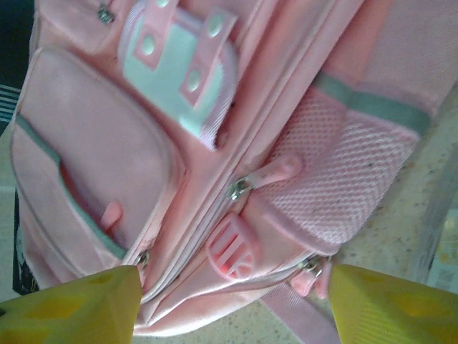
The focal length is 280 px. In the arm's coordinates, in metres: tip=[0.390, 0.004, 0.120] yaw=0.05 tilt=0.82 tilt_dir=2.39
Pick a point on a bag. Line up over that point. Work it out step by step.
Bag: pixel (189, 158)
Where the gripper would land: (317, 246)
Gap right in the picture ≈ -0.077 m
Gap up in the picture ≈ 0.055 m
Picture right, in the arm's axes = (cos(yaw), sin(yaw)) = (cos(0.05), sin(0.05)) = (0.999, 0.050)
Picture up, in the arm's axes = (-sin(yaw), cos(yaw)) = (-0.050, 0.999)
Move = gap right · picture right + gap up · picture up = -0.077 · (0.999, 0.050) + 0.055 · (-0.050, 0.999) = (-0.080, 0.051) m
Goal = tip + move = (0.390, 0.004) + (-0.080, 0.051) = (0.310, 0.055) m
Length of the move = √((-0.080)² + 0.051²) = 0.095 m
Lined up already (within 0.02 m)? 0.095 ≥ 0.02, so no
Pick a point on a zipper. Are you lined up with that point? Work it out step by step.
Zipper: pixel (285, 168)
Where the gripper would land: (317, 246)
Gap right in the picture ≈ -0.014 m
Gap up in the picture ≈ 0.044 m
Picture right, in the arm's axes = (cos(yaw), sin(yaw)) = (cos(0.05), sin(0.05)) = (0.999, 0.050)
Picture up, in the arm's axes = (-sin(yaw), cos(yaw)) = (-0.050, 0.999)
Move = gap right · picture right + gap up · picture up = -0.014 · (0.999, 0.050) + 0.044 · (-0.050, 0.999) = (-0.016, 0.043) m
Goal = tip + move = (0.390, 0.004) + (-0.016, 0.043) = (0.374, 0.047) m
Length of the move = √((-0.016)² + 0.043²) = 0.046 m
Lined up (within 0.02 m)? 0.046 ≥ 0.02, so no
